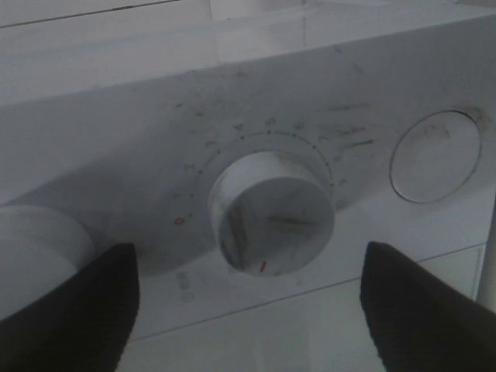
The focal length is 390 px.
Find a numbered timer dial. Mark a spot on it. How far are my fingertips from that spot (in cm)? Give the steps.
Where the fingertips would meet: at (248, 271), depth ≈ 12.0 cm
Numbered timer dial: at (272, 214), depth ≈ 11.5 cm
Ahead = object depth - fingertip depth = 11.5 - 12.0 = -0.5 cm
Right of the fingertips ≈ 0.7 cm
Down from the fingertips ≈ -1.8 cm
Straight-line distance = √(ahead² + right² + down²) = √((-0.5)² + 0.7² + (-1.8)²) = 2.0 cm
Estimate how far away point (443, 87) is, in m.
0.129
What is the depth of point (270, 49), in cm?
12.0
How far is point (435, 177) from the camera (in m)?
0.144
